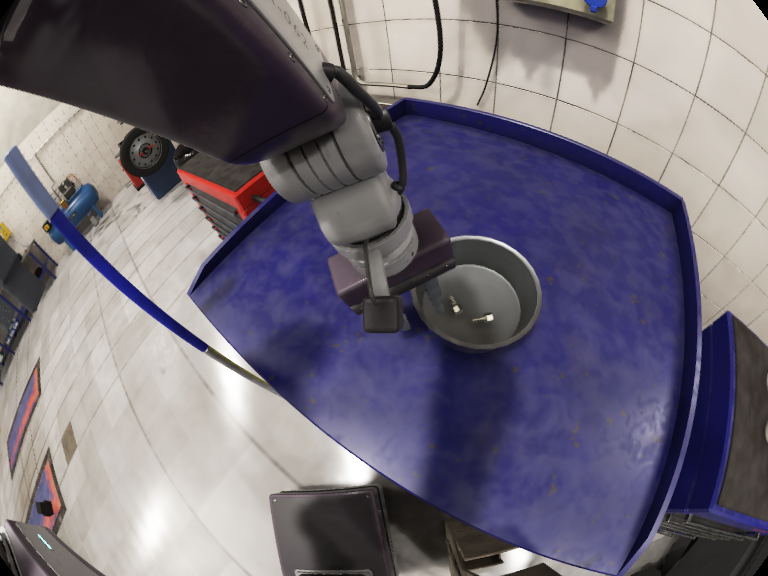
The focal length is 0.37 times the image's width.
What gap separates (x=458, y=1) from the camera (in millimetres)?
496

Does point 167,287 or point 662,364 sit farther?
point 167,287

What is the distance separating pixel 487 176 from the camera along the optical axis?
1.975 ft

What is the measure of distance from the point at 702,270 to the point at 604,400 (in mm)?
889

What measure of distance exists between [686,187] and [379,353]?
100.2 cm

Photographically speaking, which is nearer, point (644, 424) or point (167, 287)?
point (644, 424)

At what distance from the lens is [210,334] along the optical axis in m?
1.46

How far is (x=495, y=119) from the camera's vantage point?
68.7cm

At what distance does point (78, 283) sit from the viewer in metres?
2.09

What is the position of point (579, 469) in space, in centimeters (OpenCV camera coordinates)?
(26.4, 24.5, 26.0)

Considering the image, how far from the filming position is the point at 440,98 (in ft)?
2.71

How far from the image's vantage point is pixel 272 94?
6.7 cm

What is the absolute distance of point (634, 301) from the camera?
37.8 cm

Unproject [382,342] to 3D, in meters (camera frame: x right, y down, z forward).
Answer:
(-0.002, 0.080, 0.407)

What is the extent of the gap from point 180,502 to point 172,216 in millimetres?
2614

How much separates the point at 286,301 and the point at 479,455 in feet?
1.26

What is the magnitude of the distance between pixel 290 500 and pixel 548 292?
3.318 feet

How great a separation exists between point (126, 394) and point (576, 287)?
2.38 m

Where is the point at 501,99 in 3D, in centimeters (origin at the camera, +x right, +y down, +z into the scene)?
(37.2, -59.6, 70.0)

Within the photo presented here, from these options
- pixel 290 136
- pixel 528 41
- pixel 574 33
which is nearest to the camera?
pixel 290 136

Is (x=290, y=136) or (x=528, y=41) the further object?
(x=528, y=41)

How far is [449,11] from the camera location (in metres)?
0.54

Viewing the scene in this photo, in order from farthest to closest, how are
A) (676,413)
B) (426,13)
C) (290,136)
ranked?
(426,13), (676,413), (290,136)
